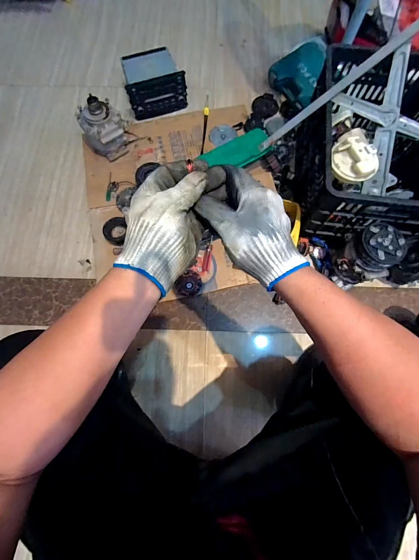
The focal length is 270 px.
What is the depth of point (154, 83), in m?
0.948
